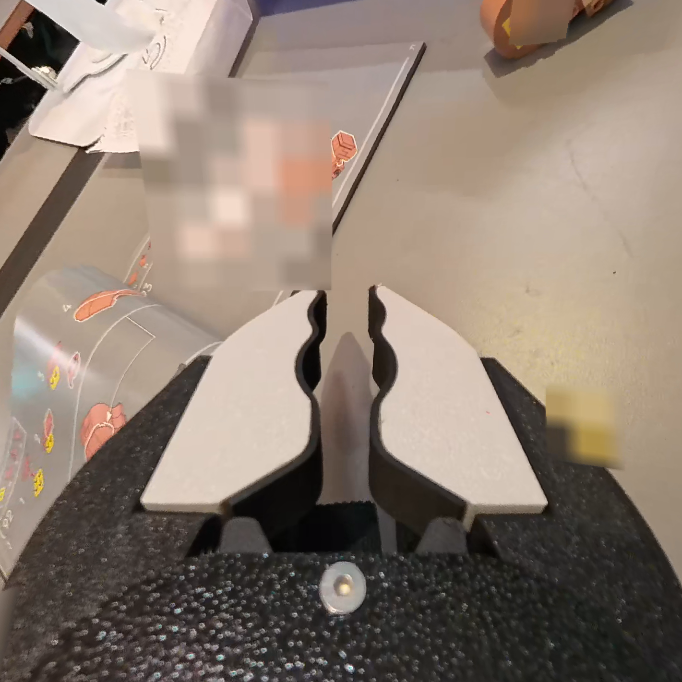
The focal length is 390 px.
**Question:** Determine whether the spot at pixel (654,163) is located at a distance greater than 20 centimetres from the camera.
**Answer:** no

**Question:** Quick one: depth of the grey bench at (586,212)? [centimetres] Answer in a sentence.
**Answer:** The grey bench at (586,212) appears at a camera distance of 13.6 centimetres.

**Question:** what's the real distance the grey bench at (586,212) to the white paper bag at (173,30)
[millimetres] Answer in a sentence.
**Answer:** From the grey bench at (586,212) to the white paper bag at (173,30) it is 283 millimetres.

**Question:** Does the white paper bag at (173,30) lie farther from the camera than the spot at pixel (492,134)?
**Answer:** yes

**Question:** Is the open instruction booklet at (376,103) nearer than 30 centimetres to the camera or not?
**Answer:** yes

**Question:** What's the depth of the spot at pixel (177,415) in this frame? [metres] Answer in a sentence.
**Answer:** The spot at pixel (177,415) appears at a camera distance of 0.079 metres.

